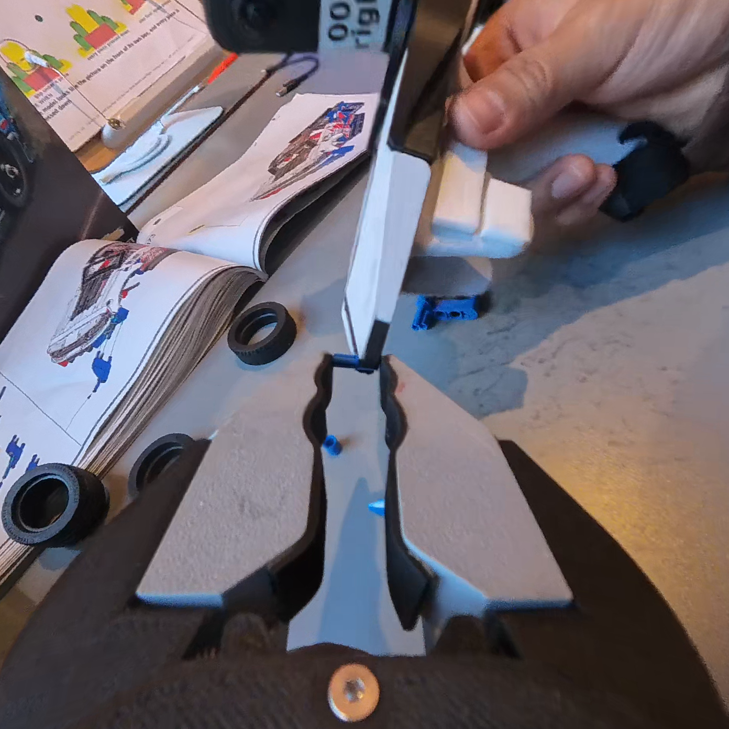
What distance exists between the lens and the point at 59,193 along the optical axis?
1.242 ft

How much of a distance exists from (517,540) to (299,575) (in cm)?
3.8

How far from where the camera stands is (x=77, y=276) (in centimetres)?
34.2

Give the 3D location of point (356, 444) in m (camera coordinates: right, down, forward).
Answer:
(-0.004, 0.040, 0.202)

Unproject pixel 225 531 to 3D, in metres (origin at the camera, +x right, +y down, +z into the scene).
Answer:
(-0.024, 0.030, 0.071)

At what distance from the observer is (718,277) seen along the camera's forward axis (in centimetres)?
19.2

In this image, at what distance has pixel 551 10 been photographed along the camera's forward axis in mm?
163

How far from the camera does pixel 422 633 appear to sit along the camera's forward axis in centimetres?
14.4

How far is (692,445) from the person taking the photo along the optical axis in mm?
153

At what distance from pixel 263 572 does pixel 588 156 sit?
0.650 feet

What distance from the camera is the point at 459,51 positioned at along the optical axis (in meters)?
0.14

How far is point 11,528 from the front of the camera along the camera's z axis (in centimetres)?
20.7

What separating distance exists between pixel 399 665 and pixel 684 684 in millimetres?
37

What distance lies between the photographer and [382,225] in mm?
134

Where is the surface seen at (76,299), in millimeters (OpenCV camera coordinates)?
(-222, -48, 326)

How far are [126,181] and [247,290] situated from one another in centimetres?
39.4

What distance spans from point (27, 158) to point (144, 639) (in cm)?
44.0
